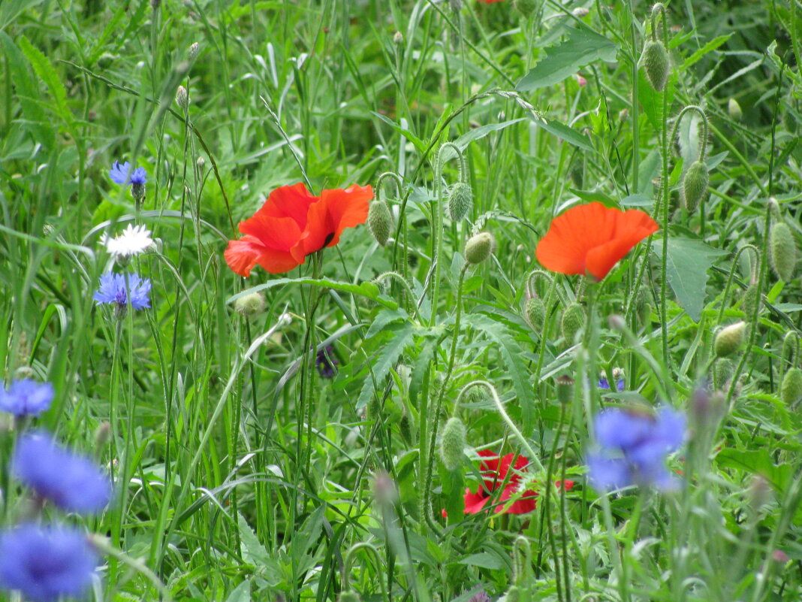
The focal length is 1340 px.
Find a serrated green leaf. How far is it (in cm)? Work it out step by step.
Pixel: (568, 58)
Edge pixels: (515, 87), (606, 38)
Size in pixels = √((606 - 515)² + (87 - 38)²) = 103 px
Real size ≈ 4.9 cm
Depth = focal length × real size / size in pixels = 1340 × 4.9 / 103 = 63.7 cm
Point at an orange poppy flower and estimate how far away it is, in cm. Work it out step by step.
Pixel: (295, 227)
Edge pixels: (226, 259), (372, 190)
Size in pixels = √((372 - 226)² + (259 - 190)²) = 161 px
Real size ≈ 7.5 cm
Depth = focal length × real size / size in pixels = 1340 × 7.5 / 161 = 62.4 cm
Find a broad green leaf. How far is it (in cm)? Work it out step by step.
Pixel: (510, 362)
Edge pixels: (485, 316), (531, 426)
Size in pixels = √((531 - 485)² + (426 - 316)²) = 119 px
Real size ≈ 5.1 cm
Depth = focal length × real size / size in pixels = 1340 × 5.1 / 119 = 57.4 cm
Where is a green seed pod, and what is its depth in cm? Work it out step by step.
Pixel: (452, 443)
Edge pixels: (450, 470), (455, 416)
Size in pixels = √((455 - 450)² + (470 - 416)²) = 54 px
Real size ≈ 2.2 cm
Depth = focal length × real size / size in pixels = 1340 × 2.2 / 54 = 54.6 cm
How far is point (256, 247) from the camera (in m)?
0.63
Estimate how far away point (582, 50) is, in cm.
63.3
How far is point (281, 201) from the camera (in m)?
0.64
